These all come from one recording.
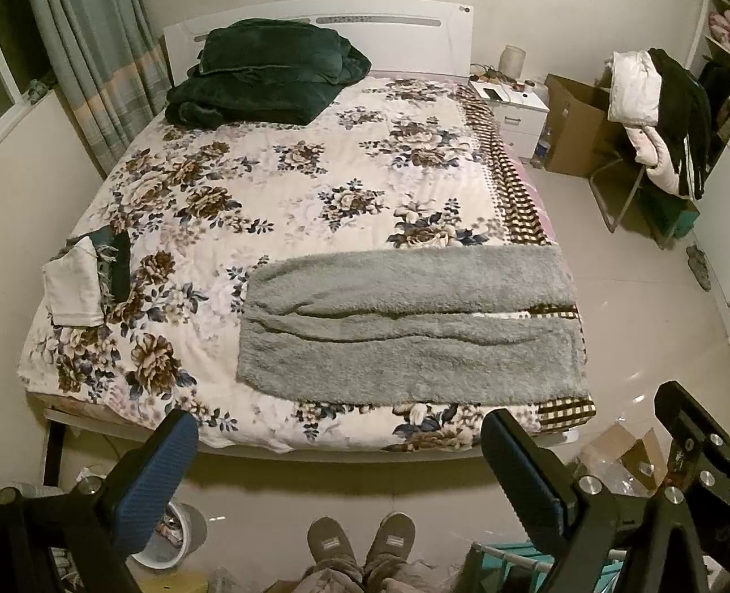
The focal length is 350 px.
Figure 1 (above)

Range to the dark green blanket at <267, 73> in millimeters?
Relative to the camera, the dark green blanket at <267, 73> sits at a depth of 1331 millimeters.
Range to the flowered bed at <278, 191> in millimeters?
The depth of the flowered bed at <278, 191> is 1122 millimeters.
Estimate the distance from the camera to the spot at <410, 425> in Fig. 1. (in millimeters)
The spot at <410, 425> in Fig. 1 is at a depth of 770 millimeters.
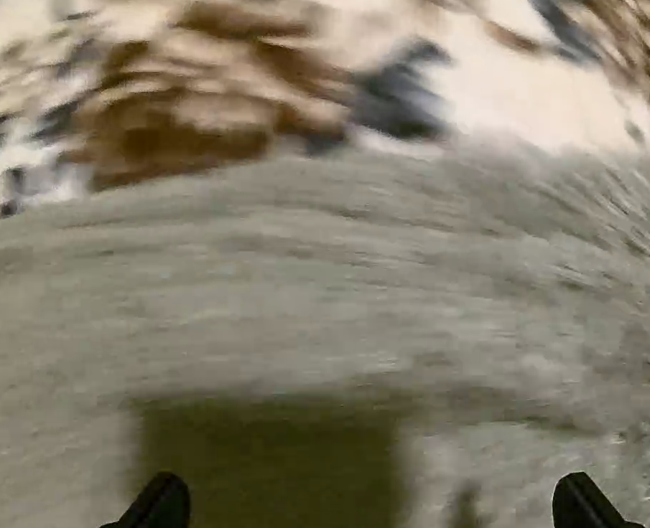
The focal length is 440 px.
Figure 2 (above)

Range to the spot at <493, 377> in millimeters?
The spot at <493, 377> lies at roughly 165 millimeters from the camera.
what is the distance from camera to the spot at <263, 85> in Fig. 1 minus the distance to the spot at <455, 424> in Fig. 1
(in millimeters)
Relative to the spot at <455, 424> in Fig. 1, the spot at <263, 85> in Fig. 1 is further back by 559 millimeters.
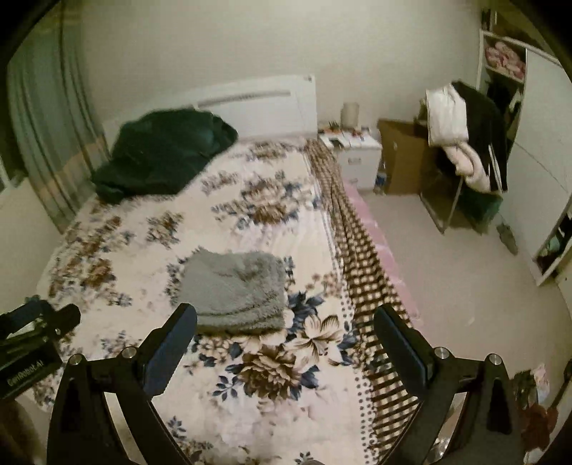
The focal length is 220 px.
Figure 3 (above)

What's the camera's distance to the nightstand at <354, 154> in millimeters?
The camera sees the nightstand at <354, 154> at a depth of 1556 millimeters.
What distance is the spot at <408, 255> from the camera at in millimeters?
By my estimate, the spot at <408, 255> is 1393 millimeters from the camera.
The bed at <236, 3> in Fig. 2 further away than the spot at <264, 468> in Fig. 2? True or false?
true
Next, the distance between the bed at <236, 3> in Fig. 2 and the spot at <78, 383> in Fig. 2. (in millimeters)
From the bed at <236, 3> in Fig. 2 to the spot at <78, 383> in Fig. 2 it is 217 millimeters.
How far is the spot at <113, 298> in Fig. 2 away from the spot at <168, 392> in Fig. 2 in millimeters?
Taking depth into account, the spot at <113, 298> in Fig. 2 and the spot at <168, 392> in Fig. 2 are 54 millimeters apart.
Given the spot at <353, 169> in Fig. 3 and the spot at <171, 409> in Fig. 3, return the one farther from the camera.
Between the spot at <171, 409> in Fig. 3 and the spot at <353, 169> in Fig. 3, the one that lies farther from the camera is the spot at <353, 169> in Fig. 3.
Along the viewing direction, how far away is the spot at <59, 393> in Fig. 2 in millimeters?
The image puts the spot at <59, 393> in Fig. 2 at a depth of 193 millimeters.
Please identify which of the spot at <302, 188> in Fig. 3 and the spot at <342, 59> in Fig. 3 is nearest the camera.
Of the spot at <302, 188> in Fig. 3 and the spot at <342, 59> in Fig. 3, the camera is closer to the spot at <302, 188> in Fig. 3.
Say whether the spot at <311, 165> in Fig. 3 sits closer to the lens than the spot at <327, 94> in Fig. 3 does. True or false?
true
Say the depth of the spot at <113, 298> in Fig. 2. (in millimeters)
Relative to the camera, the spot at <113, 298> in Fig. 2 sits at a depth of 195 millimeters.
